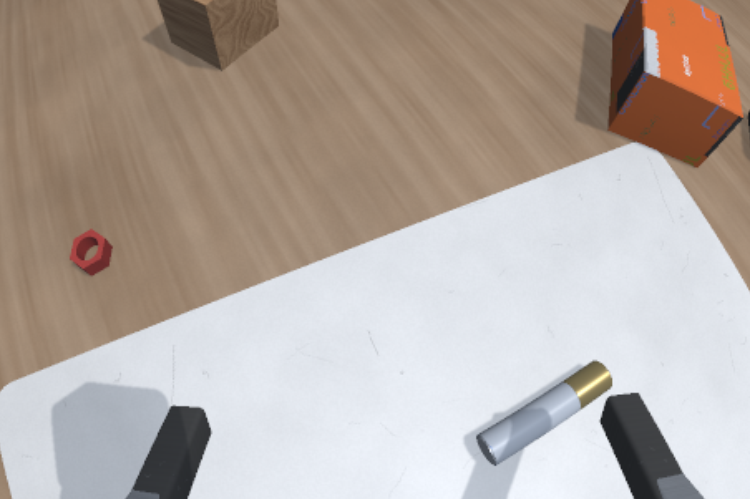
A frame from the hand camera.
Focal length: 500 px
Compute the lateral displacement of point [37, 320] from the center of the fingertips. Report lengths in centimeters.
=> 12.4 left
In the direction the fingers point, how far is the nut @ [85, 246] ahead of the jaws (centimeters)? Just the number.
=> 5.8
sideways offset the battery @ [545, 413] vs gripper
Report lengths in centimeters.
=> 4.0 right
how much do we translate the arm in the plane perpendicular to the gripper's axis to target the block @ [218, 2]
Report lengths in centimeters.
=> 6.7 left, 9.4 up
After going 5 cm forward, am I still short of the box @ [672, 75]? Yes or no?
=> Yes
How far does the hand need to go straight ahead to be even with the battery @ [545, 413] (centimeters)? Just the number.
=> 1.9
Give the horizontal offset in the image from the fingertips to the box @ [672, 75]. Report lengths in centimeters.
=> 10.1 right
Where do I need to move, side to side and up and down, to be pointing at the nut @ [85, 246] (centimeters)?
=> 10.9 left, 1.7 up
